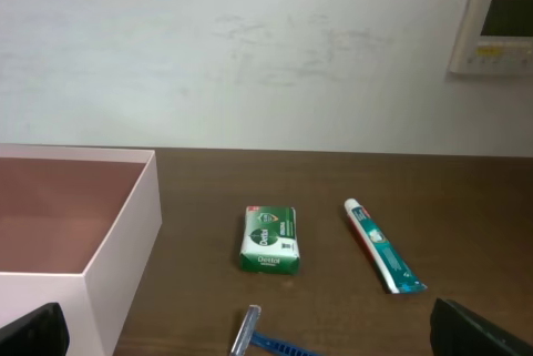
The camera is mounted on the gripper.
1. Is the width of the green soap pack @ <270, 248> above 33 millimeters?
Yes.
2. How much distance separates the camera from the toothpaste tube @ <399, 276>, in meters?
0.339 meters.
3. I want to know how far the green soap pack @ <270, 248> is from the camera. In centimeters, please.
34.7 centimeters.
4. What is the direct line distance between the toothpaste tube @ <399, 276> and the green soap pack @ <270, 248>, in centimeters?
12.4 centimeters.
